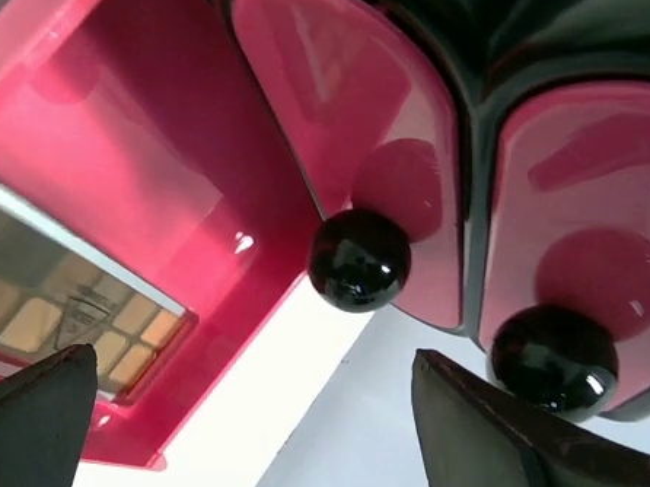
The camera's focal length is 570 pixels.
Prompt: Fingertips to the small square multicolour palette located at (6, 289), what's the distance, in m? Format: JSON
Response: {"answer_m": 0.08}

